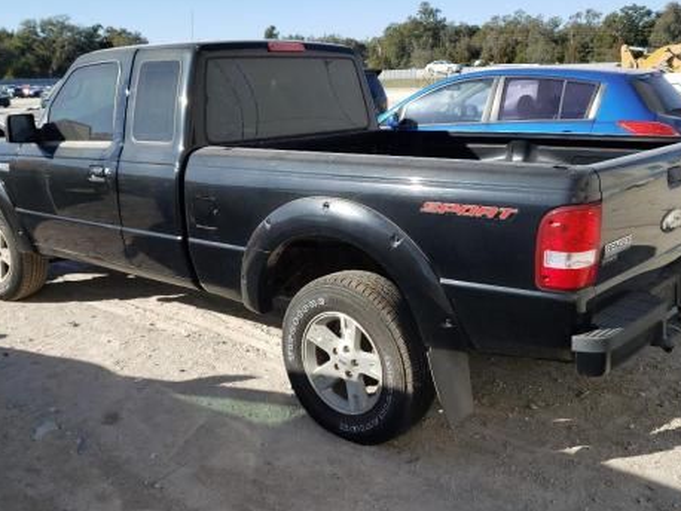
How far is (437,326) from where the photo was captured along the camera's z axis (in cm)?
297

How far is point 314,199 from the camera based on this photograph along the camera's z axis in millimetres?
3264

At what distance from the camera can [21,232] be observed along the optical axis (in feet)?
16.8

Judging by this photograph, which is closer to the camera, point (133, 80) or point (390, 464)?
point (390, 464)

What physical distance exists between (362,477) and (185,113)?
216 cm

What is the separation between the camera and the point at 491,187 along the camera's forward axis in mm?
2716

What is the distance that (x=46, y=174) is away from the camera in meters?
4.74

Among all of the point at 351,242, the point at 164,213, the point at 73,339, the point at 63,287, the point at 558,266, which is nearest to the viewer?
the point at 558,266

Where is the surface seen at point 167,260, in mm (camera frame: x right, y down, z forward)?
(-1020, 30, 4130)

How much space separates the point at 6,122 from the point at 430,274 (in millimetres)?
3333

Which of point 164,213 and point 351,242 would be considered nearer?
point 351,242

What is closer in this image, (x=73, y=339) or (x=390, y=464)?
(x=390, y=464)

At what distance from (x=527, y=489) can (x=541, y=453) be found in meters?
0.32

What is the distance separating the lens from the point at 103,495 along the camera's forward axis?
119 inches

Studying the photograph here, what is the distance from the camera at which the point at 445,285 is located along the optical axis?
2.90m

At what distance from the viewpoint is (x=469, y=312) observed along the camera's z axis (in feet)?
9.43

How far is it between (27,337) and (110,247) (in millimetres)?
951

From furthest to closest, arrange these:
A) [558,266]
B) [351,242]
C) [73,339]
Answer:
[73,339] → [351,242] → [558,266]

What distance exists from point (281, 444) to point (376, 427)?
492 mm

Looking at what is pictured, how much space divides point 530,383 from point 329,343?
1.31 metres

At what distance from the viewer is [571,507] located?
2911mm

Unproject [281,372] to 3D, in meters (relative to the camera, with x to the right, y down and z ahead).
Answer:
(-0.35, 0.69, 4.19)

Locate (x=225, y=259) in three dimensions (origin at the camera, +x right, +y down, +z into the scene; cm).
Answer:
(-62, 2, 379)
